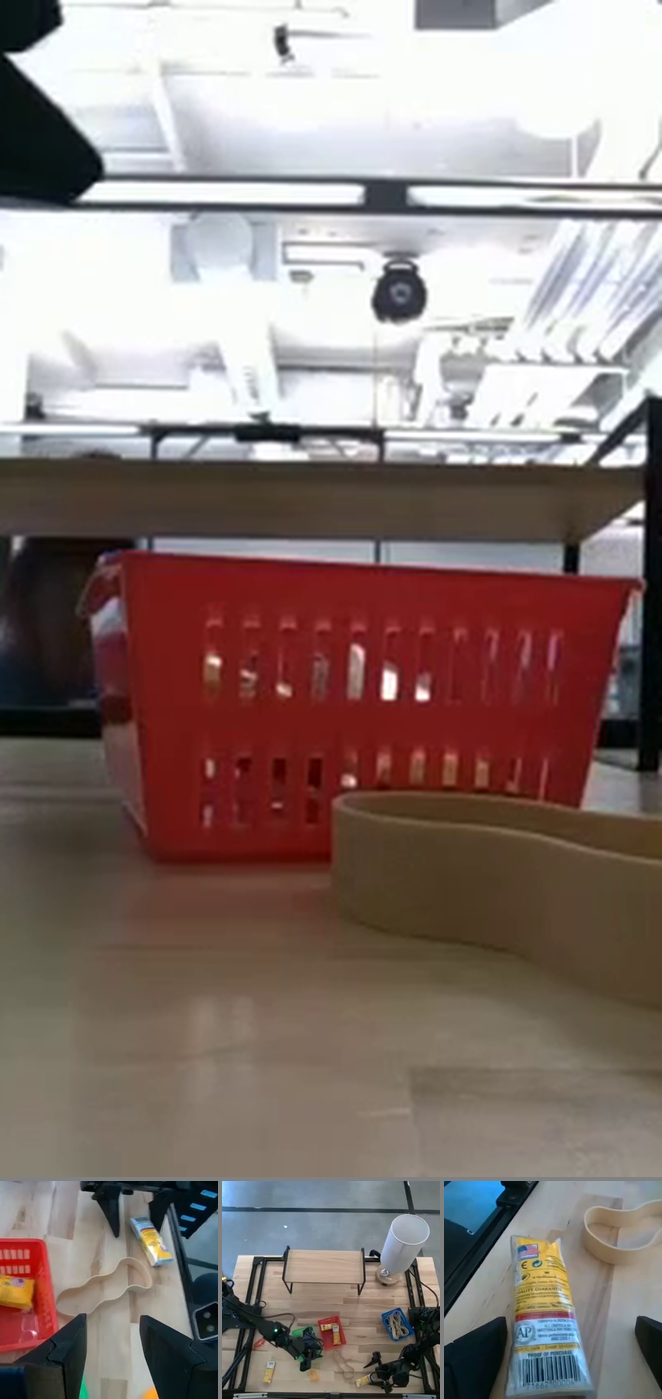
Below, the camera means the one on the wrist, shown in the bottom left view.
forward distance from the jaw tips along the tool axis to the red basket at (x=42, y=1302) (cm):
9.2
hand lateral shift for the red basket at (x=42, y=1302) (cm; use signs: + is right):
-6.5
